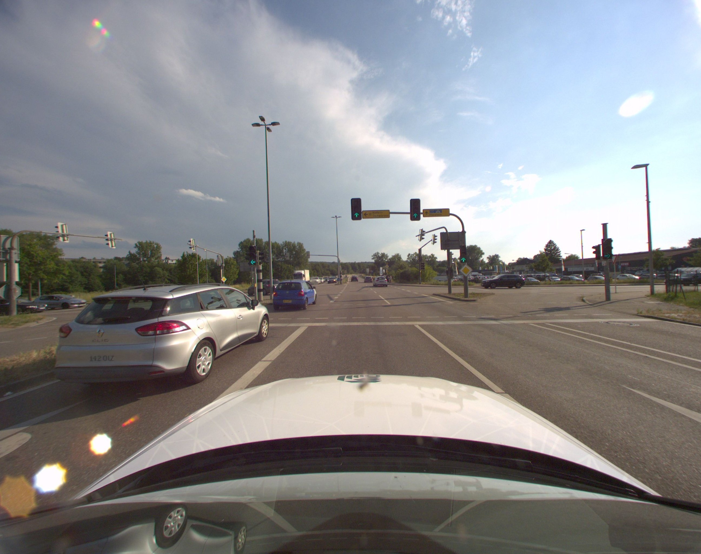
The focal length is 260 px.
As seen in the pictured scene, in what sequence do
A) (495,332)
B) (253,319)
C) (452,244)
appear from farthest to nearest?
(452,244) → (495,332) → (253,319)

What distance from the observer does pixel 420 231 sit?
2807 centimetres

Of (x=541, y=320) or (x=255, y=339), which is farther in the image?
(x=541, y=320)

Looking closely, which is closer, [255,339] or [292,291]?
[255,339]

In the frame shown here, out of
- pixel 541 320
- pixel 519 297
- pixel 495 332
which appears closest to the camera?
pixel 495 332

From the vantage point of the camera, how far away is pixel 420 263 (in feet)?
134

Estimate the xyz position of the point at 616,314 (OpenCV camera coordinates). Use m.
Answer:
(9.56, 1.41, 9.59)

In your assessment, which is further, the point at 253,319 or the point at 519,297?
the point at 519,297

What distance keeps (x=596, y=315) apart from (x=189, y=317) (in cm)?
1243

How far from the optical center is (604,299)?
47.4 feet

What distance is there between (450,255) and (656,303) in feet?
36.9

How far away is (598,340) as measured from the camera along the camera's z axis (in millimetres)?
5965

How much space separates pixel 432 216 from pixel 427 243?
1991 cm

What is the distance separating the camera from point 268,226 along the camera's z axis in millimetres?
17802

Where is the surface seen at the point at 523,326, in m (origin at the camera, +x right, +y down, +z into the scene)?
(5.01, 1.50, 7.82)

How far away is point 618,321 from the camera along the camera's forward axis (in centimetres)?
813

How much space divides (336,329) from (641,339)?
288 inches

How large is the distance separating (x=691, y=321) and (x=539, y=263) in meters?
37.2

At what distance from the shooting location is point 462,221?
1692cm

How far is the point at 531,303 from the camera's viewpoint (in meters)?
13.8

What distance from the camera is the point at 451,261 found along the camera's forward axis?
21.0 meters

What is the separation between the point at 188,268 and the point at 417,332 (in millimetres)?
59720

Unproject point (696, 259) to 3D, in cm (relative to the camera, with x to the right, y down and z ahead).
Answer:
(5251, -246, 4033)
